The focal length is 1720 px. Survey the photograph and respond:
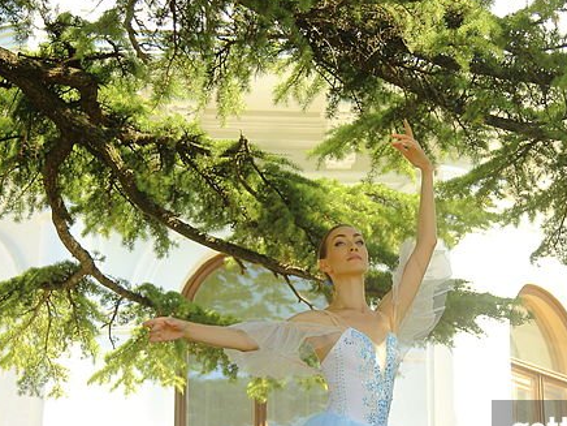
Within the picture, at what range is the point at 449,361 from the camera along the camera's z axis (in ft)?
50.3

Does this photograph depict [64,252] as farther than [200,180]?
Yes

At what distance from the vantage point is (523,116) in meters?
8.33

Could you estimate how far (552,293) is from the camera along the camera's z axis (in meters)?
16.6

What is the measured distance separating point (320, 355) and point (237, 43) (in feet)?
8.17

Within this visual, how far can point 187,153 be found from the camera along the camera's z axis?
988 cm

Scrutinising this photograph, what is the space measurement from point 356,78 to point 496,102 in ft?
2.38

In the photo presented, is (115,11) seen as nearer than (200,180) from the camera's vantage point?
Yes

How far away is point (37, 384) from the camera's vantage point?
12060 mm

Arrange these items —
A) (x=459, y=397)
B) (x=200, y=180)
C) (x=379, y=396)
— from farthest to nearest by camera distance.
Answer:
(x=459, y=397)
(x=200, y=180)
(x=379, y=396)

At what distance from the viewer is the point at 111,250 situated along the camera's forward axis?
1601cm

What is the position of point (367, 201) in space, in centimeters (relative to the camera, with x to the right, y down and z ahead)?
(50, -7, 1037)

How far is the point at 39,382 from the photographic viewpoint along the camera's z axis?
12334 millimetres

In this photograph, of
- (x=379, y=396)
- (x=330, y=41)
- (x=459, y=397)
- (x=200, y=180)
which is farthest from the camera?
(x=459, y=397)

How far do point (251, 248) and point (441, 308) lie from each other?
384 cm

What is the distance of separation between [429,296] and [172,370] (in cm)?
509

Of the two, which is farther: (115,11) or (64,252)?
(64,252)

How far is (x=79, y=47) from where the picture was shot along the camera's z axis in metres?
9.16

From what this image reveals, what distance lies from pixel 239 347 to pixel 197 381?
9.27m

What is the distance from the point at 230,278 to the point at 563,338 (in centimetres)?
333

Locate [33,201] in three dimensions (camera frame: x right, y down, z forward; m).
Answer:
(-1.52, -0.07, 10.57)

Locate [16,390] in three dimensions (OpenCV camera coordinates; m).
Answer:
(-2.36, 1.56, 15.29)

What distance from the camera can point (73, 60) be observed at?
9.50m
